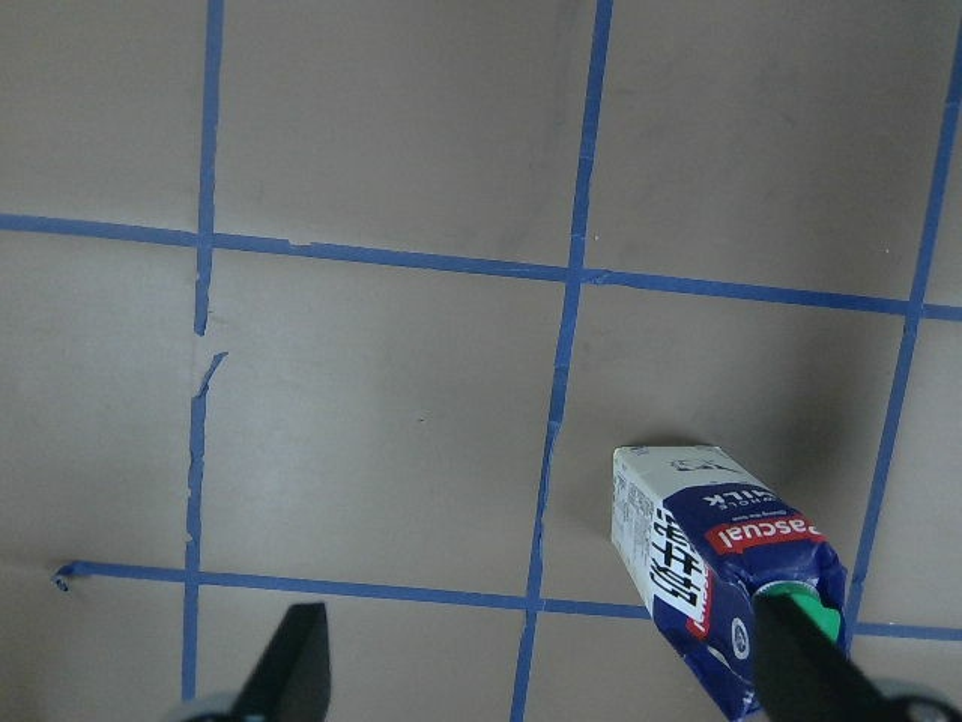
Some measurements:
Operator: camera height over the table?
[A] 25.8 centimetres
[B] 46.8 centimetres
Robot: B
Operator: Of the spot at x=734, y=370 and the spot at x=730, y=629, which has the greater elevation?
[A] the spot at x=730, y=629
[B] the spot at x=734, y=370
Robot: A
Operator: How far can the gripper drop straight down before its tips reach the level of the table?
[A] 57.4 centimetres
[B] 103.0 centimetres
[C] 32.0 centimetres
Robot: C
